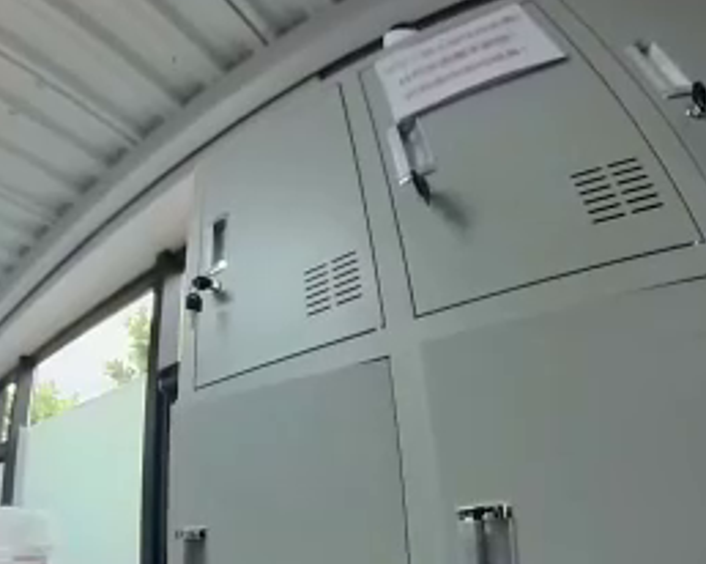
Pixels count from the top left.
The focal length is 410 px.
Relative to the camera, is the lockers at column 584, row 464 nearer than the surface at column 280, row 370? Yes.
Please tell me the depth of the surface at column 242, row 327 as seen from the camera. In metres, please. 0.490 metres.
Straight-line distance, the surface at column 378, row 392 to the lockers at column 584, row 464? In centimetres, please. 17.9 centimetres.
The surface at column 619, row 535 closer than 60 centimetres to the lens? Yes.
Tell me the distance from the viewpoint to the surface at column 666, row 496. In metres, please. 0.232 metres.
